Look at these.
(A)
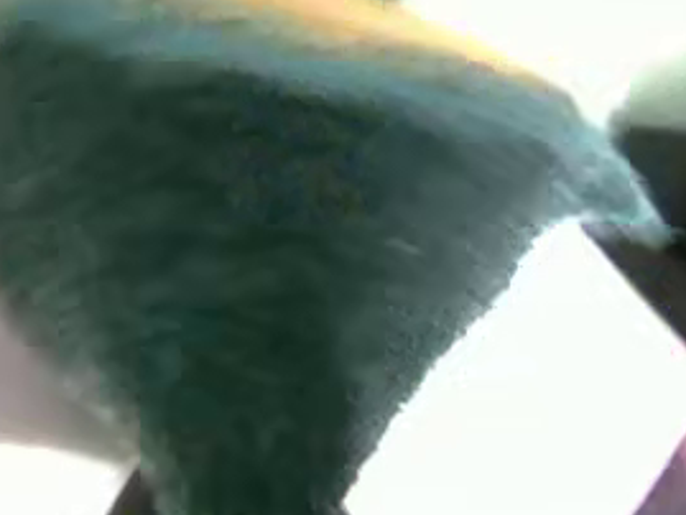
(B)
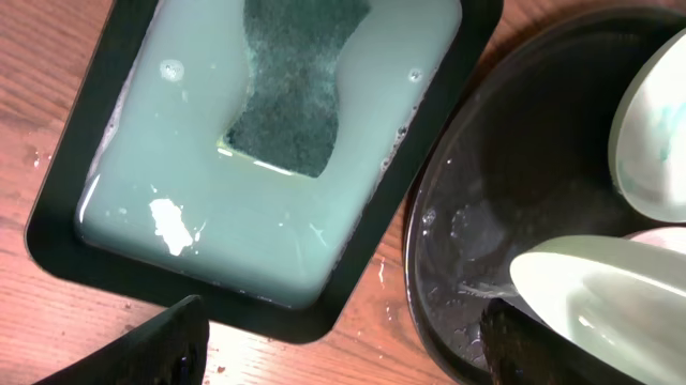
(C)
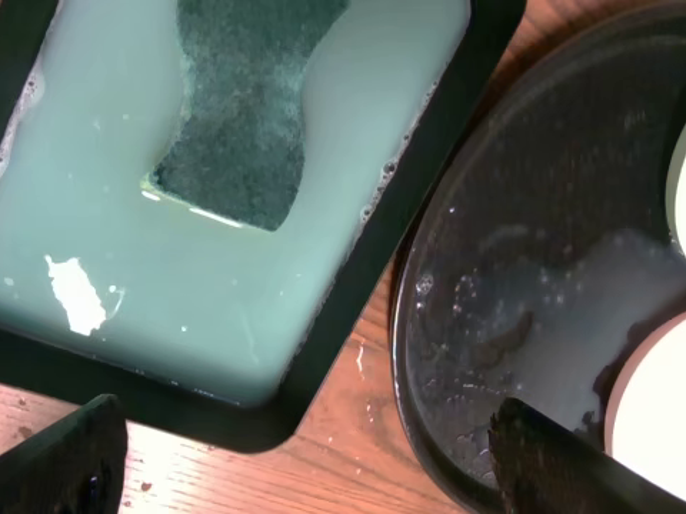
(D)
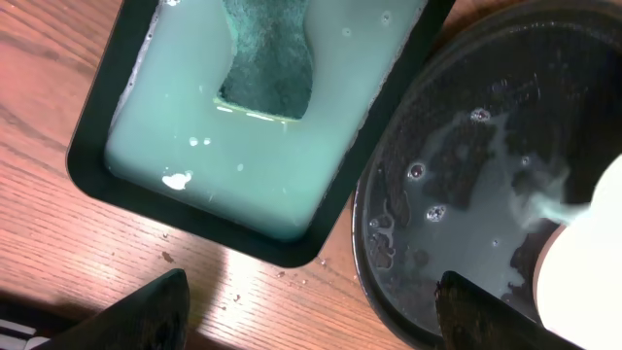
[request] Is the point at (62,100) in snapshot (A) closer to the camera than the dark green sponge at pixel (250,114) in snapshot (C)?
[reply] Yes.
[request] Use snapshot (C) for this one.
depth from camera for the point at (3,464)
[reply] 60 mm.
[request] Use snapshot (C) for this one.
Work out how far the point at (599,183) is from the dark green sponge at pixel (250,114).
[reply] 216 mm.
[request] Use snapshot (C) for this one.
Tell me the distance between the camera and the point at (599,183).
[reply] 296 mm.
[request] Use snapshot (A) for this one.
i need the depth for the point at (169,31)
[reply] 75 mm.
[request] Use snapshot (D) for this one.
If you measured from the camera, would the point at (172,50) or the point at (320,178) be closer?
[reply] The point at (172,50).
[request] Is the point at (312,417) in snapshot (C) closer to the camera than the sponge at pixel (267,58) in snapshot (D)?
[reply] No.
